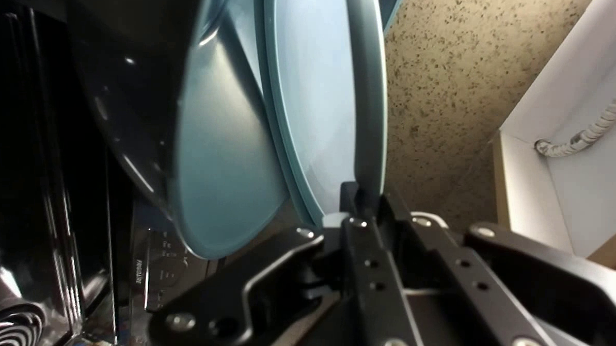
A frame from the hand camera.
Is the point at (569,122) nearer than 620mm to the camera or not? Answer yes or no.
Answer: yes
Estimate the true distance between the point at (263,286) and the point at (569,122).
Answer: A string stretched from the point at (263,286) to the point at (569,122) would measure 423mm.
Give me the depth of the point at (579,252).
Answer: Looking through the camera, the point at (579,252) is about 316mm away.
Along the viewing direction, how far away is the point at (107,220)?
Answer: In camera coordinates, the point at (107,220) has a depth of 619mm.
